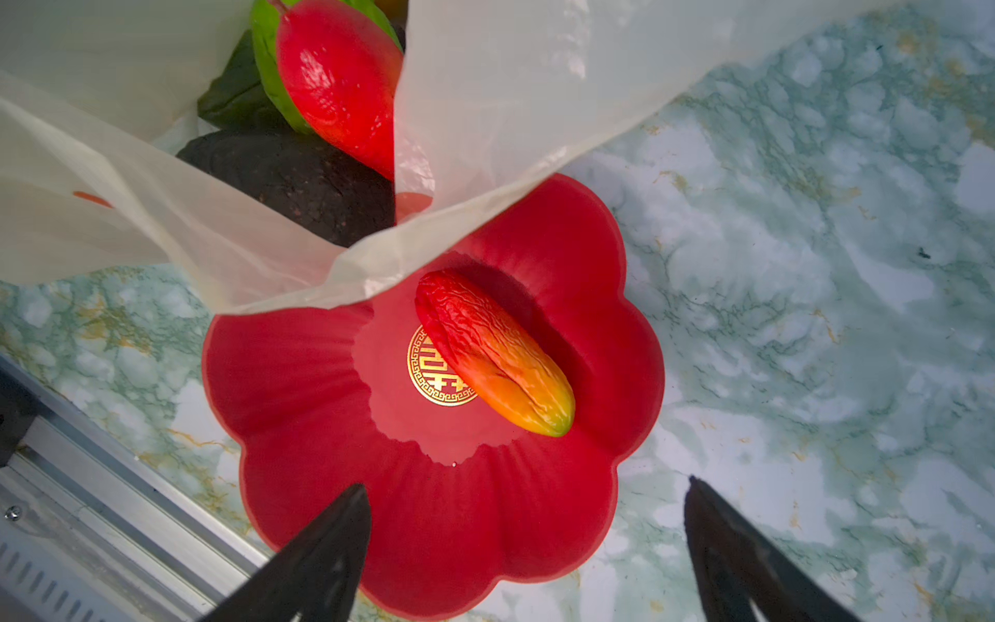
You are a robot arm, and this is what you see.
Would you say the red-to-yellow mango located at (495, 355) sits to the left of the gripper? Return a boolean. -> true
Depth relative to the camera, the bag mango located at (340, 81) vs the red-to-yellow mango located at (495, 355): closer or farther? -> closer
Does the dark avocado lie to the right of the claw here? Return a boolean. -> false
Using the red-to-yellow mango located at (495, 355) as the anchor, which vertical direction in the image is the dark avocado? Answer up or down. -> up
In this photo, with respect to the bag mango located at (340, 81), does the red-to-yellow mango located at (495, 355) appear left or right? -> right
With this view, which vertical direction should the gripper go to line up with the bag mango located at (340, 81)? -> up
